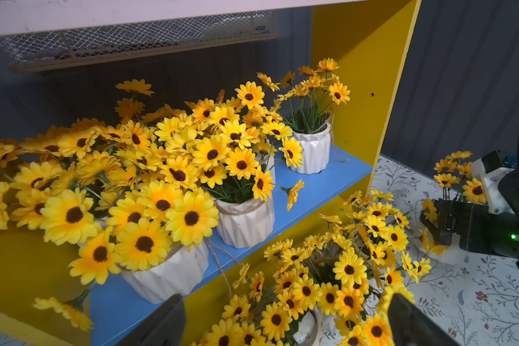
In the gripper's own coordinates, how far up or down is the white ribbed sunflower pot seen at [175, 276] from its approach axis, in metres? down by 0.100 metres
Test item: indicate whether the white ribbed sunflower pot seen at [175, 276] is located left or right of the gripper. left
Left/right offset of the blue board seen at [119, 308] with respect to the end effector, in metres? left by 0.198 metres
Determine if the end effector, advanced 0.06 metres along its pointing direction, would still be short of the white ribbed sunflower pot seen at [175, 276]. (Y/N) Y
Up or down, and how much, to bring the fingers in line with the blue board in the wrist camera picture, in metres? down by 0.147 metres
